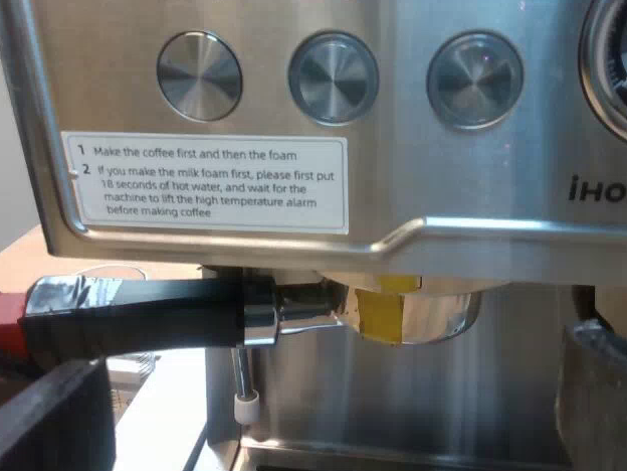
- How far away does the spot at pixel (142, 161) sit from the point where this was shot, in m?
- Approximately 0.155 metres
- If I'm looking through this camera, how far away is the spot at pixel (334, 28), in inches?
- Approximately 5.3 inches
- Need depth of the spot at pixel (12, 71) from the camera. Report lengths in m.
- Approximately 0.149 metres
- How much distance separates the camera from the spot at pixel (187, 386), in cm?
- Approximately 38.3 centimetres
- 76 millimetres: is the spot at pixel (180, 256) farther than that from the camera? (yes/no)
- Yes
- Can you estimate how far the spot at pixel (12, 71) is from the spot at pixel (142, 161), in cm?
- Approximately 3.6 centimetres
